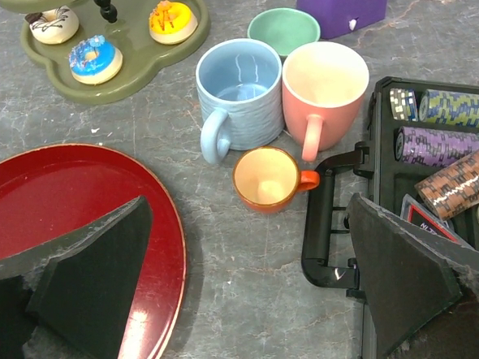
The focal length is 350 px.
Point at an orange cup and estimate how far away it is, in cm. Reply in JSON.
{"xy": [269, 178], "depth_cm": 35.3}
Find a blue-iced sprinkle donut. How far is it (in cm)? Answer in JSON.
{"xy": [95, 58], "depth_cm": 46.4}
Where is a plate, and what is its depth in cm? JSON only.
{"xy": [57, 186], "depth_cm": 40.7}
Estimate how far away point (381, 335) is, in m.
0.112
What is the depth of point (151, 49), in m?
0.496
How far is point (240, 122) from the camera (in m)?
0.367
